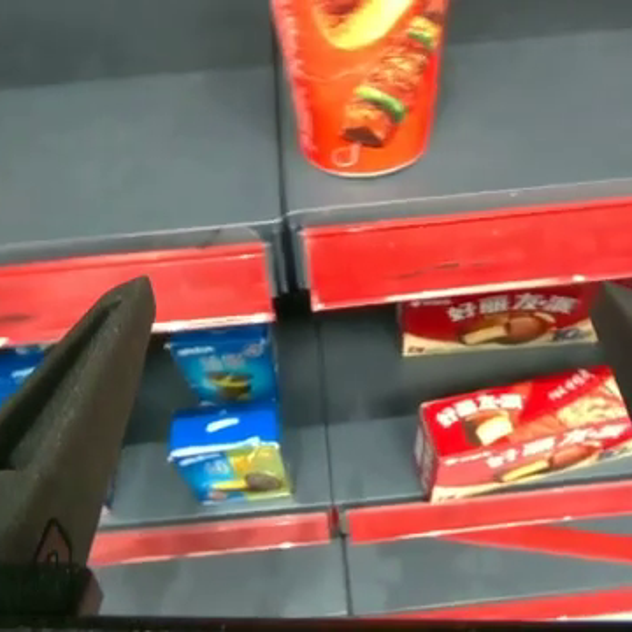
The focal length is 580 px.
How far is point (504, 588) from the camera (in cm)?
81.3
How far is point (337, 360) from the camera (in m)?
0.689
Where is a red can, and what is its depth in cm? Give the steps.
Location: (366, 79)
Edge pixels: (292, 88), (436, 88)
Apparent size = 436 - 292 = 144 px
True size ≈ 6.8 cm
Distance = focal length * true size / apparent size = 580 * 6.8 / 144 = 27.4 cm
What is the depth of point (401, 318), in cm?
64.0
